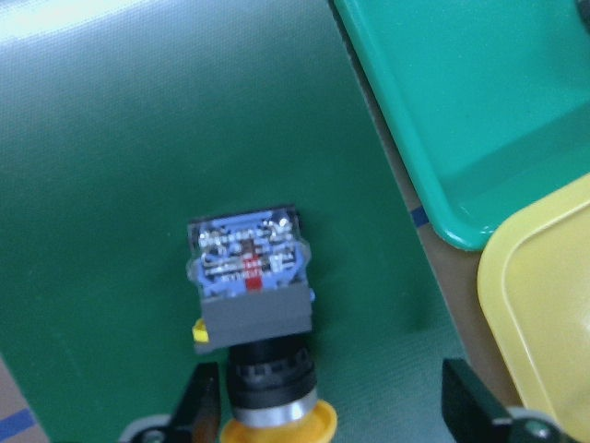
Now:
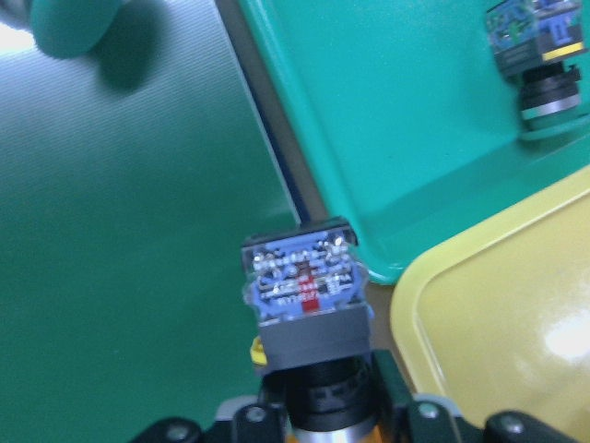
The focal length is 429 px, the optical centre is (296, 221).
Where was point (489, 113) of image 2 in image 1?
[573, 68]
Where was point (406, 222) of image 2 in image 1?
[486, 187]
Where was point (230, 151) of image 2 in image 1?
[325, 98]
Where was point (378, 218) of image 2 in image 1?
[457, 182]
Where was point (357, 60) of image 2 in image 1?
[432, 15]
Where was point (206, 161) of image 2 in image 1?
[301, 110]
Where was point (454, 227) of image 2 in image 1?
[541, 189]
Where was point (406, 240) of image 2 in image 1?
[488, 205]
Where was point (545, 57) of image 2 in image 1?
out of view
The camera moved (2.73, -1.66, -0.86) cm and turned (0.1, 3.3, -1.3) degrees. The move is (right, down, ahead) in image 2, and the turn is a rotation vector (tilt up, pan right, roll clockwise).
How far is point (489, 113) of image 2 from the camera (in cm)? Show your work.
Same point in image 1: (573, 68)
Lens distortion: small
Without the rotation = (573, 68) rotated by (-0.1, -3.3, 1.3) degrees = (542, 80)
Parallax in x = 542 − 489 = 53 px
Pixels from centre = 542 − 296 = 246 px
Depth = (focal length × move right − pixels from centre × move ahead) ÷ parallax = (429 × 2.73 − 246 × (-0.86)) ÷ 53 = (1171.17 − (-211.56)) ÷ 53 = 1382.73 ÷ 53 = 26.1 cm
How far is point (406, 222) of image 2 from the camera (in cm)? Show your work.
Same point in image 1: (486, 187)
Lens distortion: small
Without the rotation = (486, 187) rotated by (-0.1, -3.3, 1.3) degrees = (458, 192)
Parallax in x = 458 − 406 = 52 px
Pixels from centre = 458 − 296 = 162 px
Depth = (focal length × move right − pixels from centre × move ahead) ÷ parallax = (429 × 2.73 − 162 × (-0.86)) ÷ 52 = (1171.17 − (-139.32)) ÷ 52 = 1310.49 ÷ 52 = 25.2 cm
